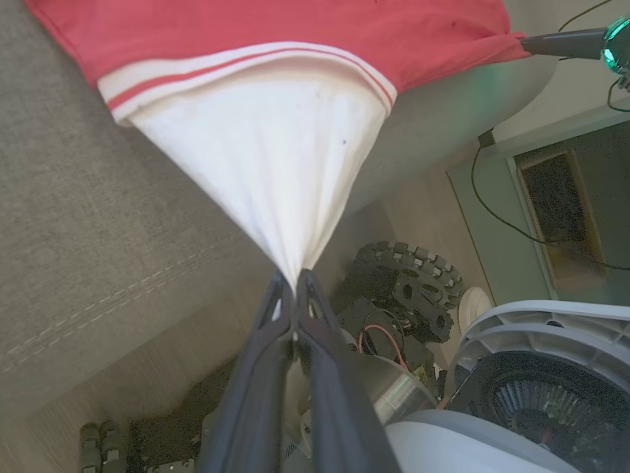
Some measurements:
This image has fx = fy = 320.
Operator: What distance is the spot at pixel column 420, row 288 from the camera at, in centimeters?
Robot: 52.7
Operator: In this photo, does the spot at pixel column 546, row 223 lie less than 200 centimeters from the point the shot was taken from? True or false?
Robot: True.
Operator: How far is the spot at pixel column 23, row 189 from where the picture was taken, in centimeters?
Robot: 11.7
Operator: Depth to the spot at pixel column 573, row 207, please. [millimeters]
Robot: 771
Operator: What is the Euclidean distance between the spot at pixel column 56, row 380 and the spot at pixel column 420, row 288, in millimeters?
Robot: 489
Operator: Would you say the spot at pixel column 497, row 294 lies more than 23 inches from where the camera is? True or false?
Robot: True.
